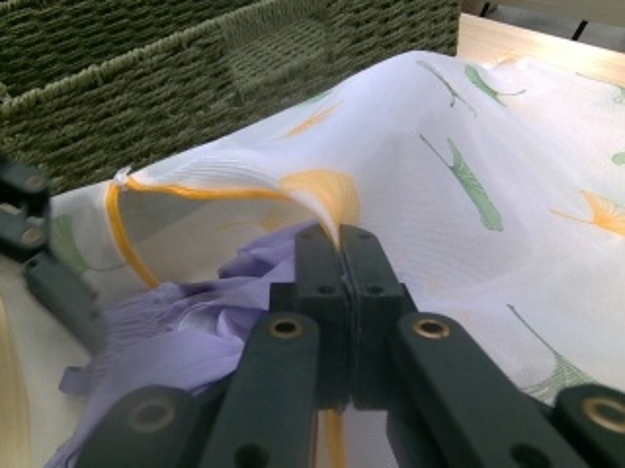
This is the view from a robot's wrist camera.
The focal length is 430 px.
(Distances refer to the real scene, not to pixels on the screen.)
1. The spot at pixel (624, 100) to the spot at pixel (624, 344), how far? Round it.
9 inches
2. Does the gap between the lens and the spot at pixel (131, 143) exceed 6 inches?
Yes
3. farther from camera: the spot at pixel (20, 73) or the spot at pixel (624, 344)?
The spot at pixel (20, 73)
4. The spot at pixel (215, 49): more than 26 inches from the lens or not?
No
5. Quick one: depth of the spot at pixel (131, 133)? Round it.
10 inches
